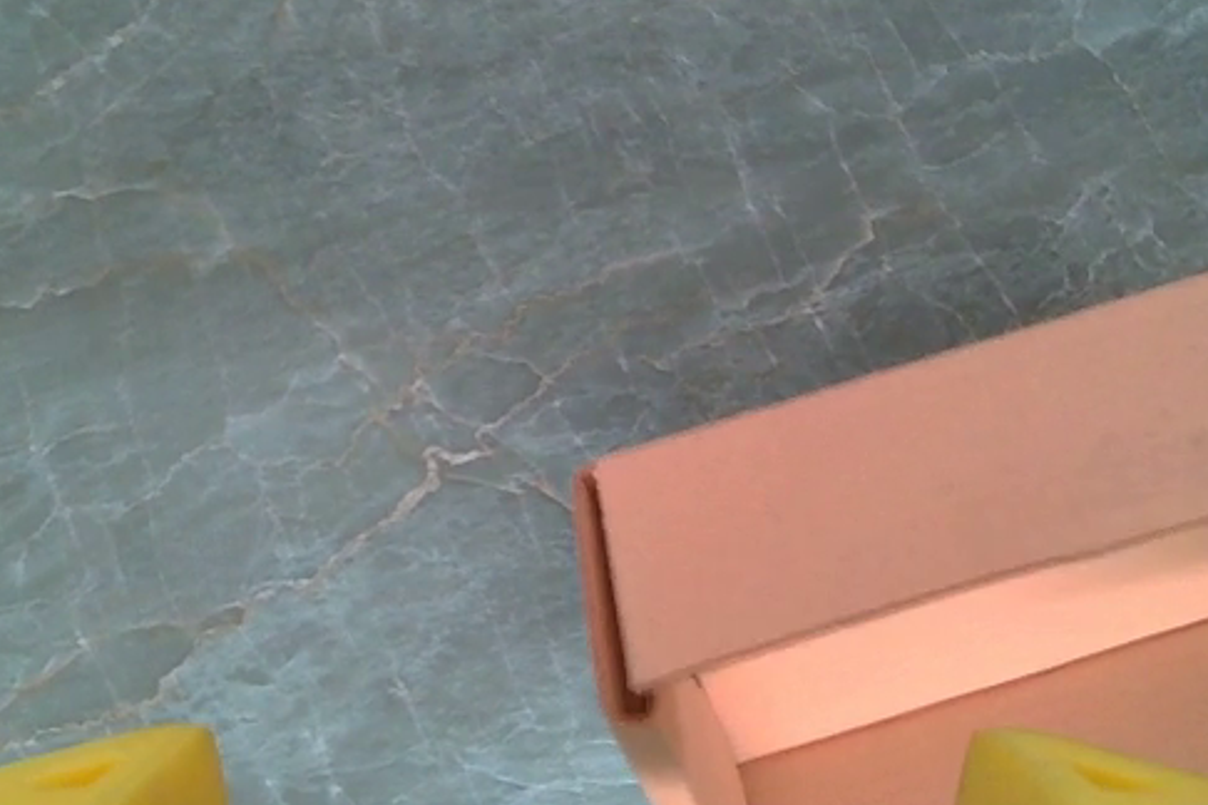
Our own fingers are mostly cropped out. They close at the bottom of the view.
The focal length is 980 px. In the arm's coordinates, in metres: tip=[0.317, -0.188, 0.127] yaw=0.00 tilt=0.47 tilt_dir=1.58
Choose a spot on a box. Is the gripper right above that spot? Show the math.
Box: pixel (1097, 523)
Where the gripper would land: (590, 712)
Offset right in the image ≈ 0.058 m
Offset up in the image ≈ 0.022 m
Image right, in the arm's axes = (cos(yaw), sin(yaw)) = (cos(0.00), sin(0.00)) = (1.000, 0.000)
Image up, in the arm's axes = (-sin(yaw), cos(yaw)) = (0.000, 1.000)
Move = offset right × image right + offset up × image up = 0.058 × (1.000, 0.000) + 0.022 × (0.000, 1.000) = (0.058, 0.022) m
New position = tip + move = (0.317, -0.188) + (0.058, 0.022) = (0.375, -0.166) m
Distance to move = √(0.058² + 0.022²) = 0.062 m
Lined up (within 0.02 m)? 0.062 ≥ 0.02, so no
